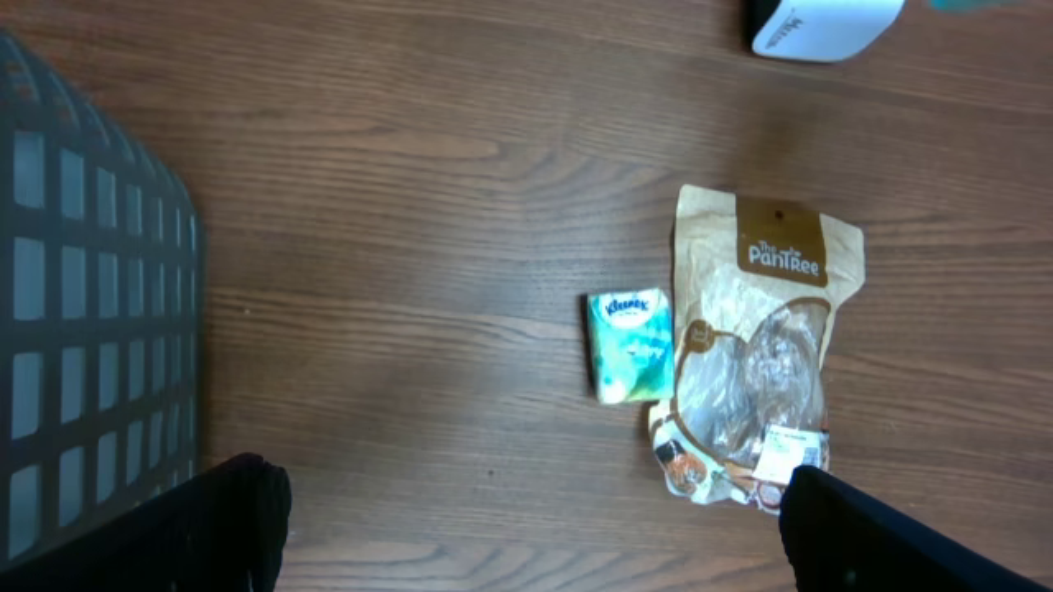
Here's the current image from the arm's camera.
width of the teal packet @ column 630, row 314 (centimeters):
5.4
